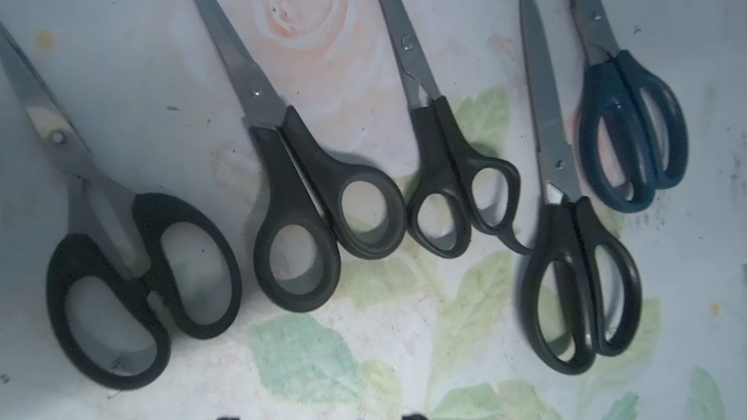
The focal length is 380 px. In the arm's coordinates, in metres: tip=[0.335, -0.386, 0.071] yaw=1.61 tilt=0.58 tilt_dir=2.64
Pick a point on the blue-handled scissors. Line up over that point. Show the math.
Blue-handled scissors: at (619, 81)
Spot straight below the gripper: (277, 347)
Gap right in the picture ≈ 0.161 m
Gap up in the picture ≈ 0.104 m
Picture right, in the arm's axes = (cos(yaw), sin(yaw)) = (cos(1.61), sin(1.61)) = (-0.039, 0.999)
Picture up, in the arm's axes = (-sin(yaw), cos(yaw)) = (-0.999, -0.039)
Move = gap right · picture right + gap up · picture up = 0.161 · (-0.039, 0.999) + 0.104 · (-0.999, -0.039) = (-0.110, 0.157) m
Goal = tip + move = (0.335, -0.386) + (-0.110, 0.157) = (0.225, -0.229) m
Distance to move = √((-0.110)² + 0.157²) = 0.192 m
Lined up before moving (within 0.02 m)? 0.192 ≥ 0.02, so no
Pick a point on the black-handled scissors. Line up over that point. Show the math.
Black-handled scissors: at (86, 254)
Spot straight below the gripper: (277, 347)
Gap right in the picture ≈ -0.062 m
Gap up in the picture ≈ 0.034 m
Picture right, in the arm's axes = (cos(yaw), sin(yaw)) = (cos(1.61), sin(1.61)) = (-0.039, 0.999)
Picture up, in the arm's axes = (-sin(yaw), cos(yaw)) = (-0.999, -0.039)
Move = gap right · picture right + gap up · picture up = -0.062 · (-0.039, 0.999) + 0.034 · (-0.999, -0.039) = (-0.032, -0.063) m
Goal = tip + move = (0.335, -0.386) + (-0.032, -0.063) = (0.303, -0.449) m
Distance to move = √((-0.032)² + (-0.063)²) = 0.071 m
Lined up before moving (within 0.02 m)? 0.071 ≥ 0.02, so no
